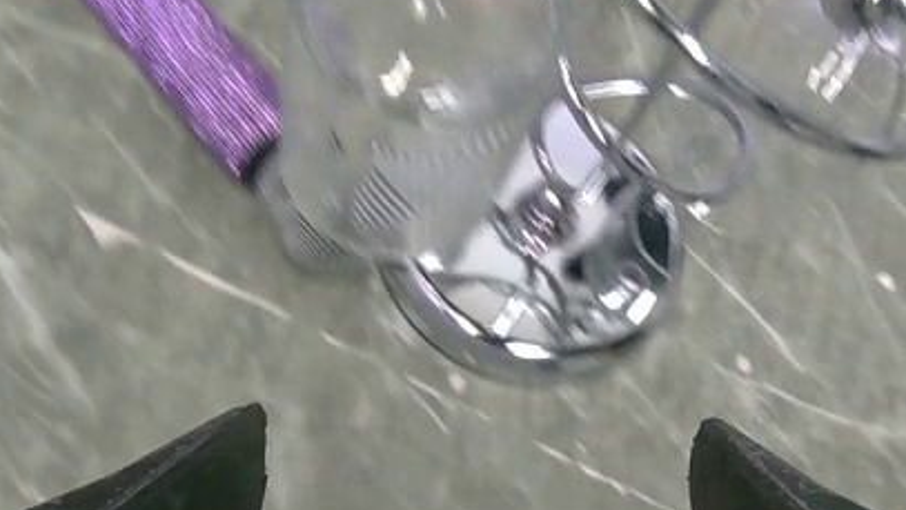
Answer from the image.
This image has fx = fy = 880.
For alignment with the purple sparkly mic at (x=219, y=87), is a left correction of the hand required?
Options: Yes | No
Yes
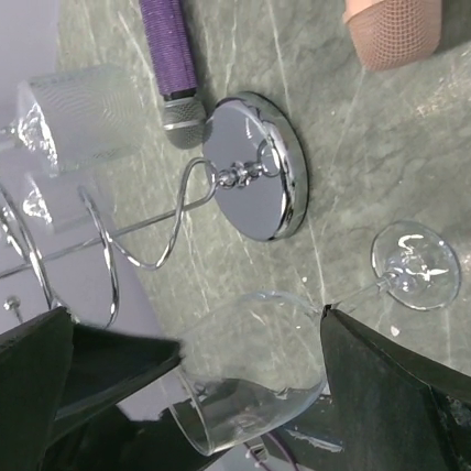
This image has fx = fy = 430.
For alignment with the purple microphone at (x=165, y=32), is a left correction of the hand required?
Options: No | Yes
Yes
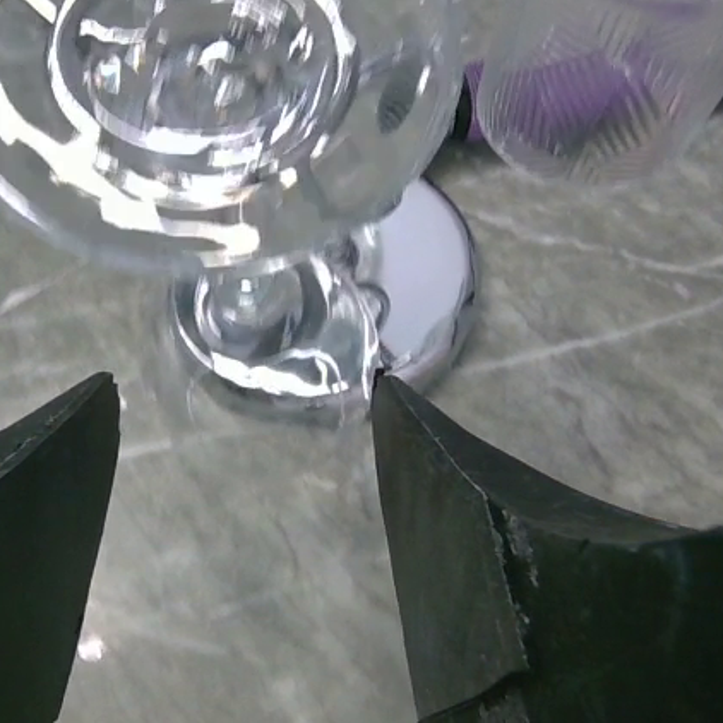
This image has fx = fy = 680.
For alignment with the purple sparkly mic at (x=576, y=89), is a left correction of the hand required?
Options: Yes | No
No
